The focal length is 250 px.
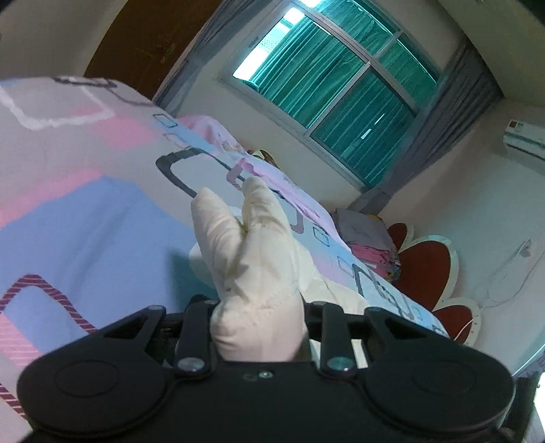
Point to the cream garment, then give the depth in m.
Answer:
(251,258), 0.107 m

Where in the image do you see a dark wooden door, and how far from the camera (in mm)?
[146, 43], 1461 mm

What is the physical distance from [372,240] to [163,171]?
1600 millimetres

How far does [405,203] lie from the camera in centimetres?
214.1

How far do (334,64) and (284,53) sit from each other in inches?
16.25

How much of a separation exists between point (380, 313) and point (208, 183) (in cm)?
48.0

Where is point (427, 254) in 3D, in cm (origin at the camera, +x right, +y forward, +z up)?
(119.8, 164.6, -17.0)

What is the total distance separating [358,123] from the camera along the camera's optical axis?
6.299 ft

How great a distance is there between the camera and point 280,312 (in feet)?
0.301

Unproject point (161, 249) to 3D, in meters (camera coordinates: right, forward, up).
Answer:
(-0.132, 0.293, -0.022)

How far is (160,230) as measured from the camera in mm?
316

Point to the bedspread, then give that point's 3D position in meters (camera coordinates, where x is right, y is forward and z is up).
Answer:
[86,204], at (-0.218, 0.245, 0.032)

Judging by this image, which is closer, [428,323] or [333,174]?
[428,323]

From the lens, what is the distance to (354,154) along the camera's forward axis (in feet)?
6.705

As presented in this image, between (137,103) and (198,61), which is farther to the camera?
(198,61)

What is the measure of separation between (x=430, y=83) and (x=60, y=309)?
267.0 centimetres

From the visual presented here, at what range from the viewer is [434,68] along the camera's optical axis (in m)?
1.555

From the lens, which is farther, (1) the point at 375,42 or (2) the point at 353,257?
(1) the point at 375,42

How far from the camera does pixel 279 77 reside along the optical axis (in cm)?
176.3

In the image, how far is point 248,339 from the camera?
0.273 ft

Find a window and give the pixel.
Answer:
(341, 88)
